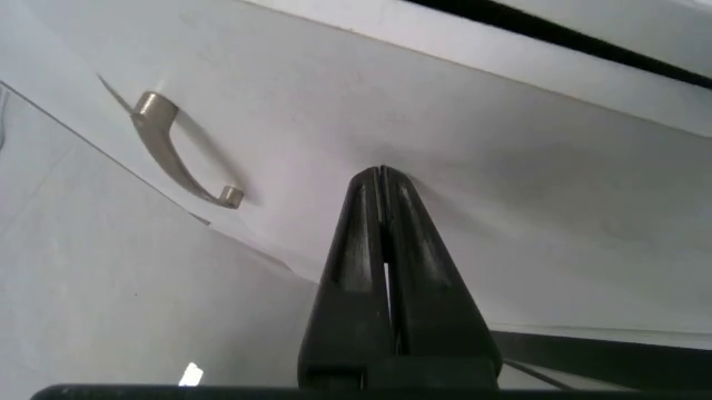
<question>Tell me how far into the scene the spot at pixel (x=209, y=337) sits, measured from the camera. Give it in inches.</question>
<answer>About 32.9 inches from the camera.</answer>
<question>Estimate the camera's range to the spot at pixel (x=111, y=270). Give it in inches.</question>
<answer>Roughly 34.3 inches from the viewpoint.</answer>
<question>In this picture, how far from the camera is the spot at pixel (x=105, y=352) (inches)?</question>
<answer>About 32.8 inches from the camera.</answer>
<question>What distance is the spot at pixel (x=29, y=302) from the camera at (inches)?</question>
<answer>Around 34.0 inches.</answer>
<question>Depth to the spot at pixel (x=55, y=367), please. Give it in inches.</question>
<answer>About 32.7 inches from the camera.</answer>
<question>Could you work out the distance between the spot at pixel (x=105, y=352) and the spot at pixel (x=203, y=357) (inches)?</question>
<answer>That's roughly 9.1 inches.</answer>
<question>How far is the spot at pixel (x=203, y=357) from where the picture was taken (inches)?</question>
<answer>Roughly 32.6 inches.</answer>
